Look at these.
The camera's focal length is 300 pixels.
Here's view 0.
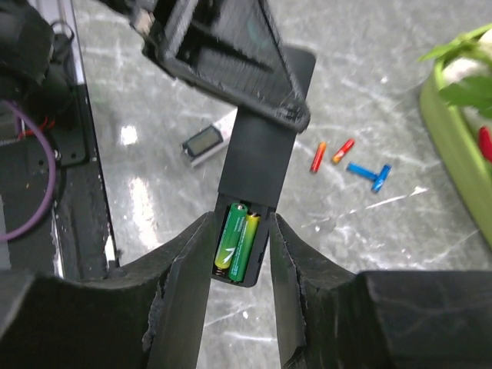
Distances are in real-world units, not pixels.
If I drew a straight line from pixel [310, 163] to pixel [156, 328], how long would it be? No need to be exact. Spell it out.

Thirty-eight centimetres

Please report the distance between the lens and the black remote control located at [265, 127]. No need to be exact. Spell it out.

Eighteen centimetres

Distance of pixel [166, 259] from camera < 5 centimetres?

No

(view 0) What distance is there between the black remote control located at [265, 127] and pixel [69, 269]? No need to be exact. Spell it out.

Thirty-two centimetres

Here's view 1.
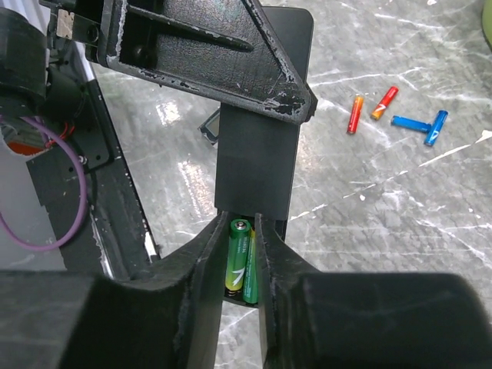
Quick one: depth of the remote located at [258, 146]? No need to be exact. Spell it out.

Fourteen centimetres

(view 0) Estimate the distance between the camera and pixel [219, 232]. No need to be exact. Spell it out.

Nineteen centimetres

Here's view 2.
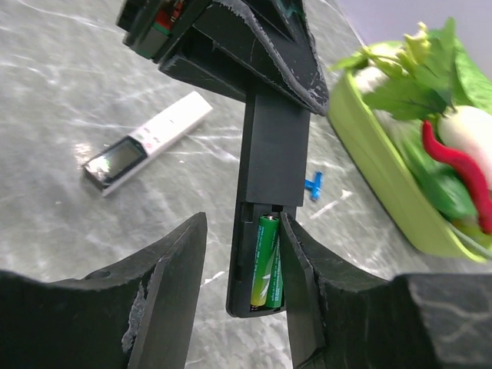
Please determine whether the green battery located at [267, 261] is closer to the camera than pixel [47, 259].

Yes

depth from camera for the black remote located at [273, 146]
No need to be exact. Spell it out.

Fifteen centimetres

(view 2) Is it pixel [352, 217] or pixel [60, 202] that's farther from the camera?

Pixel [352, 217]

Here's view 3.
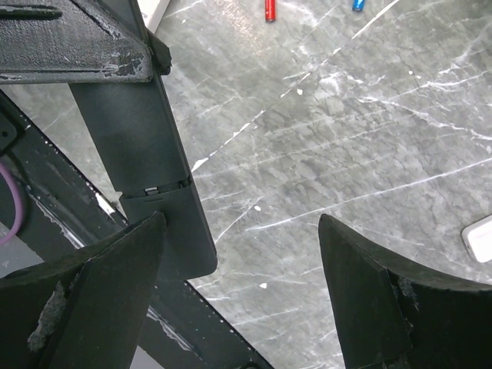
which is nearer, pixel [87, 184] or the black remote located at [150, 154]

The black remote located at [150, 154]

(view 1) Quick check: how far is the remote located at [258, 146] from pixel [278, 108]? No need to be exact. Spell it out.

Two centimetres

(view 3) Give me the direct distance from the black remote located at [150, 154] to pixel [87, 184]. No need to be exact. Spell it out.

Twenty-seven centimetres

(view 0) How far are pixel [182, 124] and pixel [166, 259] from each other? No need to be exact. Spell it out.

Thirty-six centimetres

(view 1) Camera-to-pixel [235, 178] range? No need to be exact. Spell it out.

Fifteen centimetres

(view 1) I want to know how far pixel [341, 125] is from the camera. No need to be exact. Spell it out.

Thirty-seven centimetres

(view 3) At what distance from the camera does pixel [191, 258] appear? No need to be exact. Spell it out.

Sixteen centimetres

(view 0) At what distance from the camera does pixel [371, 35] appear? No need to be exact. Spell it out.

Forty-eight centimetres

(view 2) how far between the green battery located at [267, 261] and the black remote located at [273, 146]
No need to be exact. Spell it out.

Five centimetres

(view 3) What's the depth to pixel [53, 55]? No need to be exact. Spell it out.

Eleven centimetres

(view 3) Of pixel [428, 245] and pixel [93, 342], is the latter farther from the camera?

No

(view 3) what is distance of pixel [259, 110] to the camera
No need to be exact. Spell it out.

Thirty-four centimetres

